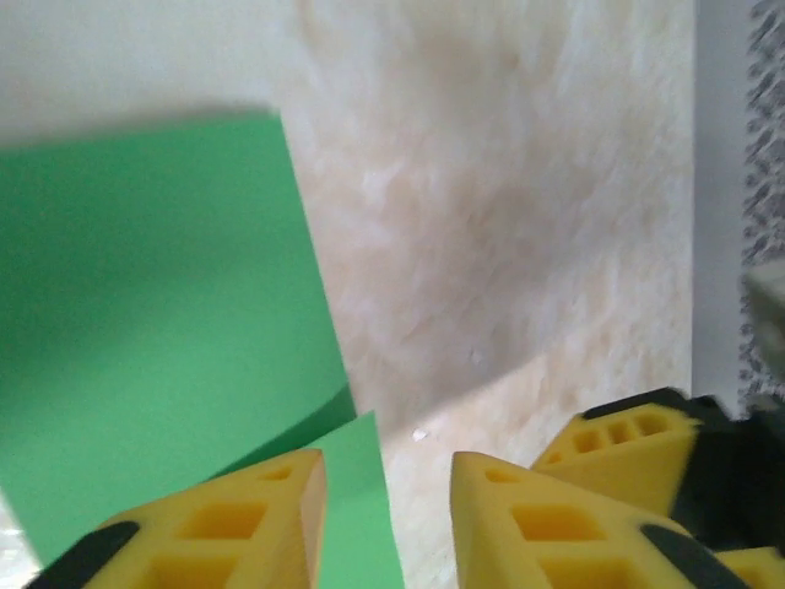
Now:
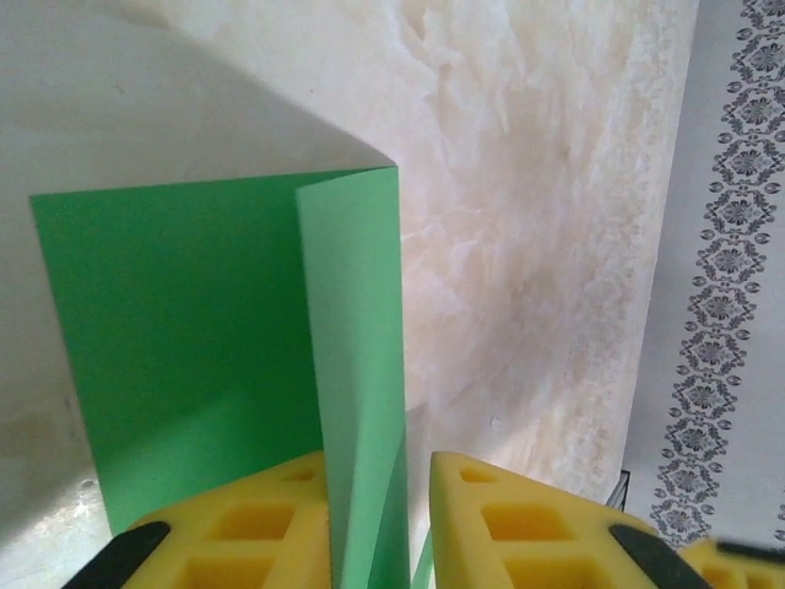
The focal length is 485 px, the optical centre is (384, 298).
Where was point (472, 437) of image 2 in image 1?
[447, 373]
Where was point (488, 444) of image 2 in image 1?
[473, 381]
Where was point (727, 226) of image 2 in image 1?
[778, 110]
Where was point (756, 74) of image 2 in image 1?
out of view
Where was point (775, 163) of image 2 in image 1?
out of view
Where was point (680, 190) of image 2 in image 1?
[713, 84]
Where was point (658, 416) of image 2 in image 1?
[727, 337]
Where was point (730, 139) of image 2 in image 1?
[765, 10]
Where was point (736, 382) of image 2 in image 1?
out of view
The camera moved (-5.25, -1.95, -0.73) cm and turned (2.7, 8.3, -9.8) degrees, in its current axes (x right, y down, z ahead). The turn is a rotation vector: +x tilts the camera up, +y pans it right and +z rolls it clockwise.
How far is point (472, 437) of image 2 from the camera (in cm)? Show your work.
In image 1: (447, 373)
Lens distortion: small
Without the rotation = (447, 373) rotated by (-2.7, -8.3, 9.8) degrees = (361, 400)
Parallax in x = 361 − 472 = -111 px
Pixels from centre = 361 − 384 = -23 px
Depth = (focal length × move right − pixels from centre × move ahead) ÷ parallax = (485 × (-5.25) − (-23) × (-0.73)) ÷ (-111) = (-2546.25 − 16.79) ÷ (-111) = -2563.04 ÷ (-111) = 23.1 cm
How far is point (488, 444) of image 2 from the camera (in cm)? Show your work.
In image 1: (473, 381)
Lens distortion: small
Without the rotation = (473, 381) rotated by (-2.7, -8.3, 9.8) degrees = (385, 411)
Parallax in x = 385 − 488 = -103 px
Pixels from centre = 385 − 384 = 1 px
Depth = (focal length × move right − pixels from centre × move ahead) ÷ parallax = (485 × (-5.25) − 1 × (-0.73)) ÷ (-103) = (-2546.25 − (-0.73)) ÷ (-103) = -2545.52 ÷ (-103) = 24.7 cm
